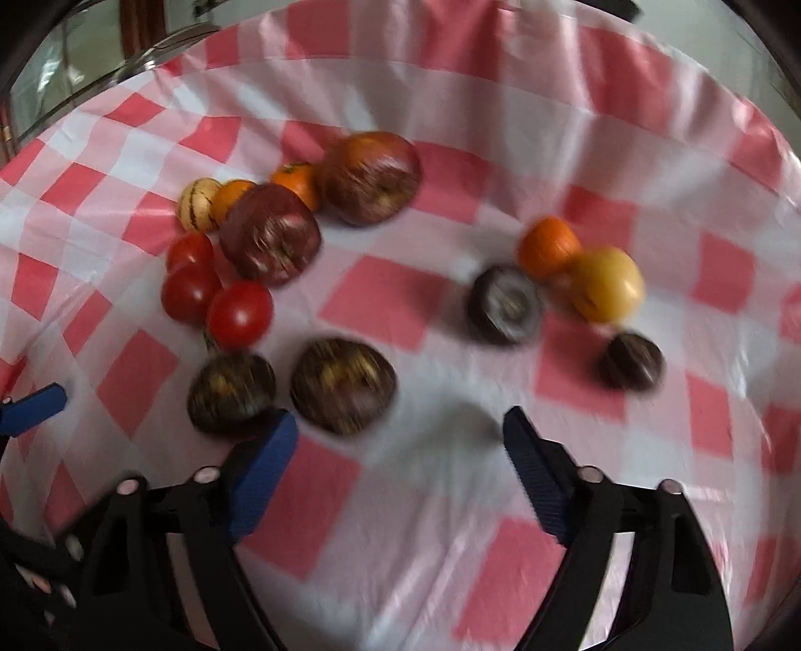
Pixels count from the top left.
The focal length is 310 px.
Input: gripper aperture needed for the small dark purple round fruit at (343, 385)? [inches] Leave out the unit.
Output: 1.5
Input: Along the viewing direction, how far away is the yellow round fruit at (607, 286)? [inches] Leave out the unit.
Output: 5.2
Input: Do you think the brown fruit at (371, 175) or the small dark purple round fruit at (343, 385) is closer to the camera?
Output: small dark purple round fruit
Input: Give me the direct distance from the yellow round fruit at (607, 286) to the small dark purple round fruit at (343, 385). [inches] Leave out the unit.
Output: 5.3
